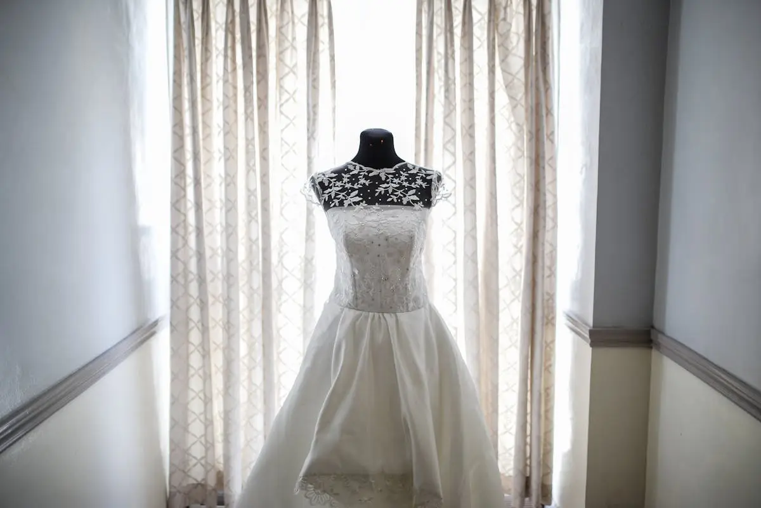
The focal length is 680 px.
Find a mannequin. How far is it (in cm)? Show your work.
Position in the image: (377, 182)
Edge pixels: (309, 179), (441, 176)
Size in the image = √((441 − 309)² + (179 − 176)²) = 132 px
Real size ≈ 39.4 cm
Distance from the camera = focal length × real size / size in the image = 680 × 39.4 / 132 = 203.0 cm
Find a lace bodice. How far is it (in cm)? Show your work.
Position in the image: (379, 244)
Edge pixels: (376, 310), (383, 171)
Size in the image = √((383 − 376)² + (310 − 171)²) = 139 px
Real size ≈ 40.9 cm
Distance from the camera = focal length × real size / size in the image = 680 × 40.9 / 139 = 200.1 cm
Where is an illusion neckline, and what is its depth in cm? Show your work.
Position in the image: (380, 168)
Edge pixels: (347, 164), (415, 165)
Size in the image = √((415 − 347)² + (165 − 164)²) = 68 px
Real size ≈ 20.6 cm
Distance from the camera = focal length × real size / size in the image = 680 × 20.6 / 68 = 206.0 cm
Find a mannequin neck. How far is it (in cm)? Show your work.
Position in the image: (377, 149)
Edge pixels: (359, 140), (399, 163)
Size in the image = √((399 − 359)² + (163 − 140)²) = 46 px
Real size ≈ 14.2 cm
Distance from the camera = focal length × real size / size in the image = 680 × 14.2 / 46 = 209.9 cm
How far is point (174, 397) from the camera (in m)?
2.465
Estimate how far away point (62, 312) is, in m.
1.724
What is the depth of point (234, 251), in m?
2.419
